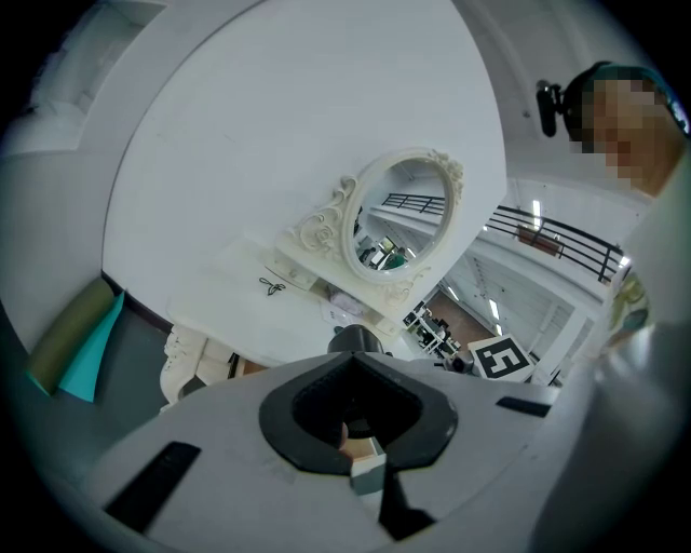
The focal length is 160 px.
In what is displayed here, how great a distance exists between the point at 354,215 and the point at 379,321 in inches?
19.89

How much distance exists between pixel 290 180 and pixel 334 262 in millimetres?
362

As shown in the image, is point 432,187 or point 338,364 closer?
point 338,364

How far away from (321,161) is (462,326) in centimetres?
673.3

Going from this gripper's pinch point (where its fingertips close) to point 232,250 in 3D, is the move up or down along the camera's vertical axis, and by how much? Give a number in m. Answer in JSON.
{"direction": "up", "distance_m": 0.129}

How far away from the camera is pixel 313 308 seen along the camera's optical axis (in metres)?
0.519

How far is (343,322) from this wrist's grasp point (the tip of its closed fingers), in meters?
0.495

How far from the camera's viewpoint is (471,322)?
5010mm

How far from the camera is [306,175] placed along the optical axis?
53.1 centimetres

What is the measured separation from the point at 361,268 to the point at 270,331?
48.9 cm

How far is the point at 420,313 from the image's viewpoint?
5.929 meters

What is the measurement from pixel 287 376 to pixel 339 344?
123 mm

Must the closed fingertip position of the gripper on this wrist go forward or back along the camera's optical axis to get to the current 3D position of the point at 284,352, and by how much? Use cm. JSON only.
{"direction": "forward", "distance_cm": 18.7}

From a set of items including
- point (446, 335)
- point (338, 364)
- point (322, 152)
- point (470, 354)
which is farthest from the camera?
point (446, 335)

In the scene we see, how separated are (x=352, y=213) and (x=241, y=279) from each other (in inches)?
17.48

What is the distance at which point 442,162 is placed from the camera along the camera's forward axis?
0.585m

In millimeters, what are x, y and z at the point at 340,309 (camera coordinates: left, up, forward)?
(32, -143, 660)

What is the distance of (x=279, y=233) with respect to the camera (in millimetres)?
593

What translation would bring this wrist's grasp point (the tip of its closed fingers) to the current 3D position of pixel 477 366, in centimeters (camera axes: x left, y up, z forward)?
(-14.6, -5.7, 3.9)

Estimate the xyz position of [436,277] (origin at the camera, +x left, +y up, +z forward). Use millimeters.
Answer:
(-532, -14, 914)

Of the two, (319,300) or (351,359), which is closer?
(351,359)

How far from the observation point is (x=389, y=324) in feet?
2.613

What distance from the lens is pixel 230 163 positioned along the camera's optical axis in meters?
0.441

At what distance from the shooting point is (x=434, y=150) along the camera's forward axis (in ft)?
1.822

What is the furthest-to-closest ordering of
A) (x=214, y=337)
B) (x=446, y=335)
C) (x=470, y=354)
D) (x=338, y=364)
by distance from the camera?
(x=446, y=335), (x=214, y=337), (x=470, y=354), (x=338, y=364)

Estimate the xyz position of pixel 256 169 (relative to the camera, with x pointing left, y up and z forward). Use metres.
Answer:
(0.327, 0.377, 0.475)
